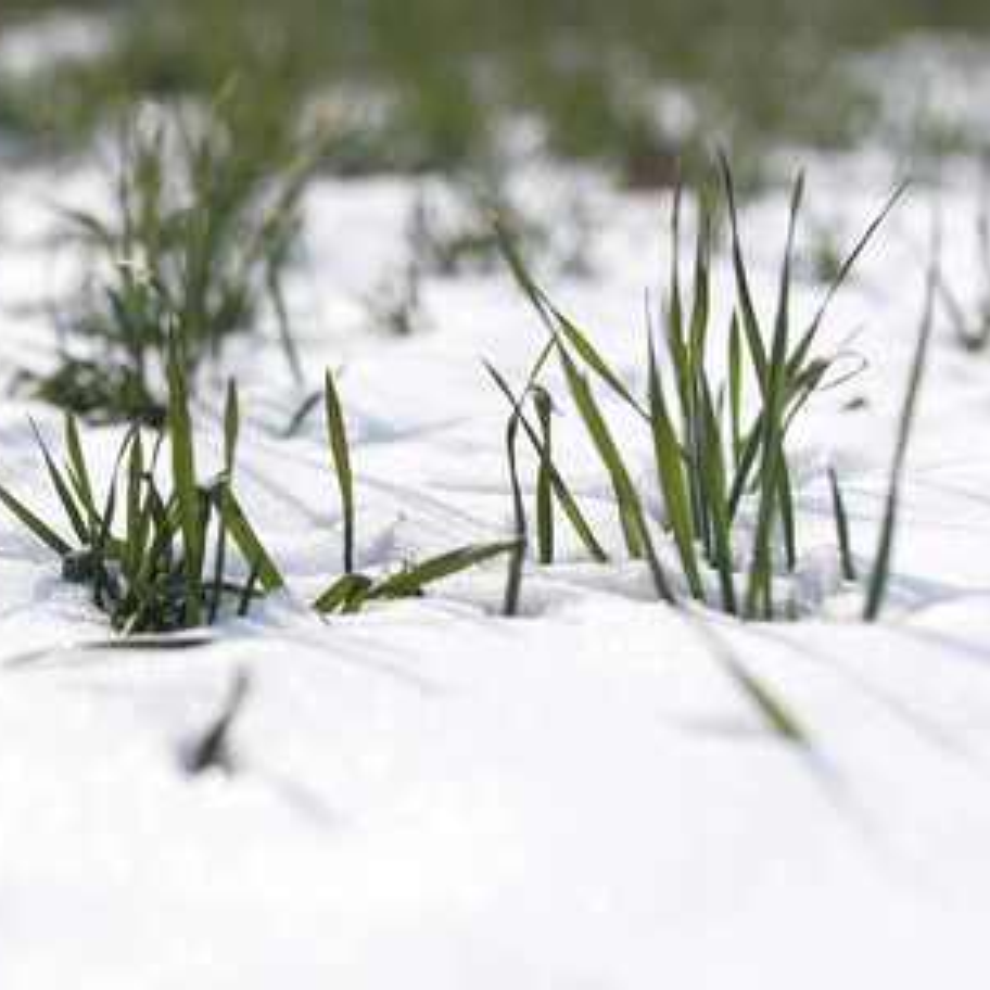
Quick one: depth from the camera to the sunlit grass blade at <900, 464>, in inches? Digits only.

22.0

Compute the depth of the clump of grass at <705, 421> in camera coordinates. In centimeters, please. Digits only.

60.5

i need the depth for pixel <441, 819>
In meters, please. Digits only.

0.483

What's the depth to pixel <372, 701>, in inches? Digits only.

20.7

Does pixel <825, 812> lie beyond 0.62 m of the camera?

no

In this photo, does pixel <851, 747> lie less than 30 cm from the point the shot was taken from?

no

